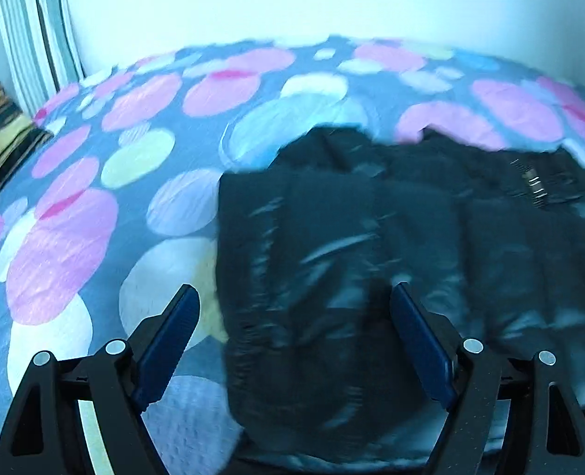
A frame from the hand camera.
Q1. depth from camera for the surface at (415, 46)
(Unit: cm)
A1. about 41.3 centimetres

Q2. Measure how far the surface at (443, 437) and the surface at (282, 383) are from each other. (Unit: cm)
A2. about 7.3 centimetres

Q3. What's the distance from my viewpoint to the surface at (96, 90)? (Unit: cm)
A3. about 50.0 centimetres

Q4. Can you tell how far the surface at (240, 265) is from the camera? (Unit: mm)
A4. about 136 millimetres

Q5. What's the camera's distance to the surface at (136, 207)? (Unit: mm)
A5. about 240 millimetres

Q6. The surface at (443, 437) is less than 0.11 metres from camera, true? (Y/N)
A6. Y

